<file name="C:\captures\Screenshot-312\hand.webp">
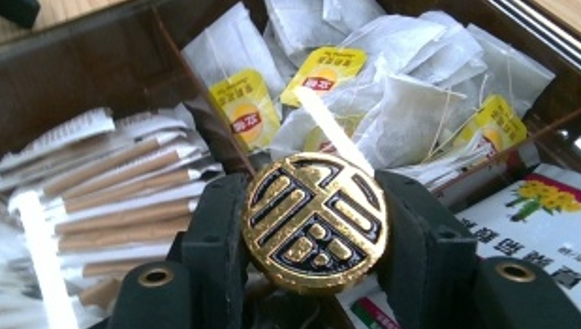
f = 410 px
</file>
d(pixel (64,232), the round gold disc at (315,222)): 86 millimeters.
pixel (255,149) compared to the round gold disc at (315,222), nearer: The round gold disc at (315,222).
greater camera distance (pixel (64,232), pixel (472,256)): Pixel (64,232).
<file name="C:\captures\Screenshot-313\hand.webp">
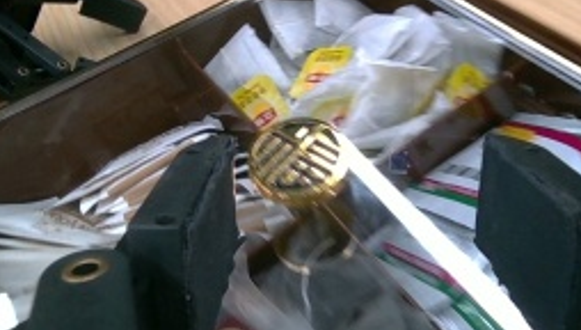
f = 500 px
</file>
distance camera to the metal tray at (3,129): 227 millimeters.
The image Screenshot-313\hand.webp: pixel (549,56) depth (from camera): 211 millimeters.
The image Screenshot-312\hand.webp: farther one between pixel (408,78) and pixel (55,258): Pixel (408,78).
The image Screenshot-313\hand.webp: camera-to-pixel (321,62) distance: 243 millimeters.
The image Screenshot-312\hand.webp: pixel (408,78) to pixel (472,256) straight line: 93 millimeters.
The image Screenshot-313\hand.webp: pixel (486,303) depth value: 158 millimeters.
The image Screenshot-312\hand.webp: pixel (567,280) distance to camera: 116 millimeters.
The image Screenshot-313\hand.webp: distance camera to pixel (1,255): 195 millimeters.
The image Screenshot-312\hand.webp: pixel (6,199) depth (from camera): 142 millimeters.
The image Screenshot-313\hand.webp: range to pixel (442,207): 194 millimeters.
